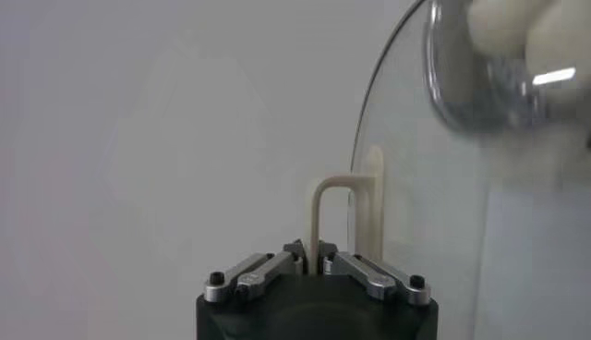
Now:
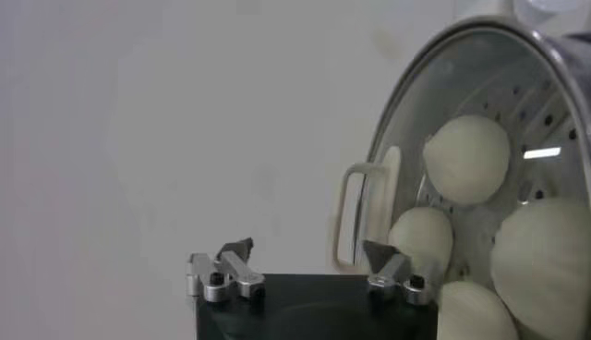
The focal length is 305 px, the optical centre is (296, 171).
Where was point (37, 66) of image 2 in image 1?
out of view
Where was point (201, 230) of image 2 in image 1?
[249, 100]
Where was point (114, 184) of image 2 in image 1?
[156, 62]
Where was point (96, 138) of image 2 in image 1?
[130, 16]
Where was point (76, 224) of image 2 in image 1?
[126, 106]
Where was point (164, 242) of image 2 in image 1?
[214, 115]
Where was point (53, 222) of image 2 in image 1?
[104, 105]
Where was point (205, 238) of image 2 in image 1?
[254, 108]
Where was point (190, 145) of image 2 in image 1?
[227, 13]
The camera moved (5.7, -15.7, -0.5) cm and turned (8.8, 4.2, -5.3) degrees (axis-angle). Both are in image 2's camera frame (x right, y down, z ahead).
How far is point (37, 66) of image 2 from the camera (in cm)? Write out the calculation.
In image 1: out of view, so can't triangulate
Depth by eye: about 55.4 cm
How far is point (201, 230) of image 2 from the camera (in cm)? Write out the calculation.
In image 1: (249, 100)
Lens distortion: small
Corrected for the turn = (249, 100) rotated by (-8.8, -4.2, 5.3) degrees = (232, 142)
Disparity in y = 142 - 230 = -88 px
Pixels from centre = 142 - 171 = -29 px
Depth = (focal length * move down - pixels from centre * move ahead) / disparity = (305 * (-15.7) - (-29) * (-0.5)) / (-88) = (-4788.5 - 14.5) / (-88) = -4803 / (-88) = 54.6 cm
